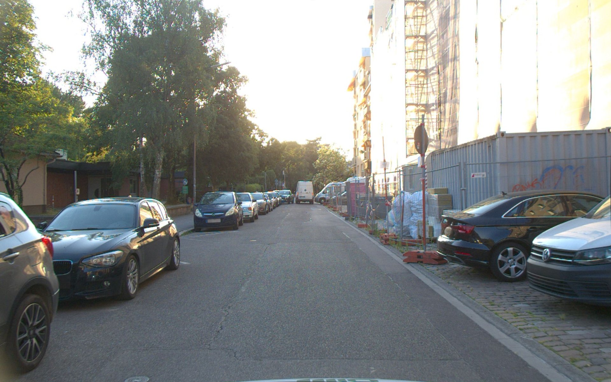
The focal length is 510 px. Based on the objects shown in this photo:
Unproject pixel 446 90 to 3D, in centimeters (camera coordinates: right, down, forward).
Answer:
(724, -494, 2739)

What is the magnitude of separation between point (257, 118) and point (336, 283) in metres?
66.0

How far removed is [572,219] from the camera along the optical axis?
274 inches

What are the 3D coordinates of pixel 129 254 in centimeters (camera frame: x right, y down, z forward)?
(-250, 87, 709)

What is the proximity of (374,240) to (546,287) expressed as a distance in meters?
9.42

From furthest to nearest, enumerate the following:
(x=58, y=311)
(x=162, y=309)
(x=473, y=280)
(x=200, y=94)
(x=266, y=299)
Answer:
1. (x=200, y=94)
2. (x=473, y=280)
3. (x=266, y=299)
4. (x=162, y=309)
5. (x=58, y=311)

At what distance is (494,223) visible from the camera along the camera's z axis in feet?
27.6

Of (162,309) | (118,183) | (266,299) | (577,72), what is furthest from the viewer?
(118,183)

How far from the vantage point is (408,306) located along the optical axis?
689 cm

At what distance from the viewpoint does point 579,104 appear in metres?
16.8

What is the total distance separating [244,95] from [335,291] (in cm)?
4213

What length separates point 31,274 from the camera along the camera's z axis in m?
4.33

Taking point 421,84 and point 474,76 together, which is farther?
point 421,84

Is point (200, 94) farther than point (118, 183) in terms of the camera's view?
No

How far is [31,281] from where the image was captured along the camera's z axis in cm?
432

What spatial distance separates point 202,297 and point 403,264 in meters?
4.81

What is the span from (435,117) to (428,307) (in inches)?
937

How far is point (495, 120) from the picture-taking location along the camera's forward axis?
20197 mm

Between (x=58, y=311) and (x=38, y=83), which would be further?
(x=38, y=83)

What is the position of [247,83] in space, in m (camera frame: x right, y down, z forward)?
(-5.74, -9.11, 46.98)

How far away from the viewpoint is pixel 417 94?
3158 cm

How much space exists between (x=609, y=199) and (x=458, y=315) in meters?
2.78

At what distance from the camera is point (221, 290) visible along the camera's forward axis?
7869 millimetres
